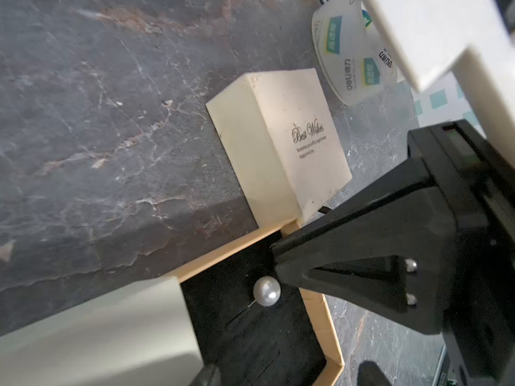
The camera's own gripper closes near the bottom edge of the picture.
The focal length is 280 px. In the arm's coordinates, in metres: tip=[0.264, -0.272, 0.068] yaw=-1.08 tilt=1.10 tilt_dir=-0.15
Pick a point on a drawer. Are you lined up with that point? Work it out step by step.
Drawer: pixel (264, 347)
Going straight down, the gripper lands at: (222, 370)
Offset right in the image ≈ 0.025 m
Offset up in the image ≈ 0.007 m
Image right, in the arm's axes = (cos(yaw), sin(yaw)) = (cos(-1.08), sin(-1.08)) = (0.471, -0.882)
Image up, in the arm's axes = (-sin(yaw), cos(yaw)) = (0.882, 0.471)
Move = offset right · image right + offset up · image up = 0.025 · (0.471, -0.882) + 0.007 · (0.882, 0.471) = (0.018, -0.019) m
Target = tip + move = (0.264, -0.272) + (0.018, -0.019) = (0.282, -0.291) m
Distance to move = √(0.018² + (-0.019)²) = 0.026 m
Lined up (within 0.02 m)? 0.026 ≥ 0.02, so no
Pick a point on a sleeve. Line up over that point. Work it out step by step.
Sleeve: pixel (56, 361)
Going straight down, the gripper lands at: (222, 370)
Offset right in the image ≈ -0.061 m
Offset up in the image ≈ 0.009 m
Image right, in the arm's axes = (cos(yaw), sin(yaw)) = (cos(-1.08), sin(-1.08)) = (0.471, -0.882)
Image up, in the arm's axes = (-sin(yaw), cos(yaw)) = (0.882, 0.471)
Move = offset right · image right + offset up · image up = -0.061 · (0.471, -0.882) + 0.009 · (0.882, 0.471) = (-0.021, 0.058) m
Target = tip + move = (0.264, -0.272) + (-0.021, 0.058) = (0.243, -0.214) m
Distance to move = √((-0.021)² + 0.058²) = 0.062 m
Lined up before the move (within 0.02 m)? 0.062 ≥ 0.02, so no
